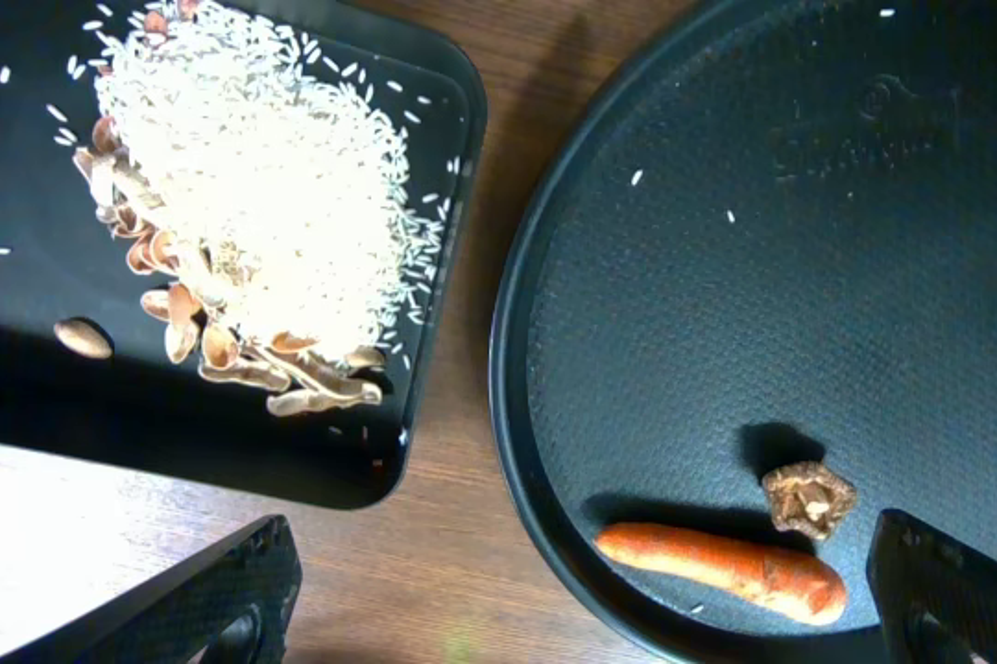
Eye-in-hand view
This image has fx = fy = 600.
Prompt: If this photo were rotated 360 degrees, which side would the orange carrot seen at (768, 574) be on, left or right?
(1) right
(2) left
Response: 1

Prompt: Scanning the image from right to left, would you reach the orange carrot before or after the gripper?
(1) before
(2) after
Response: 1

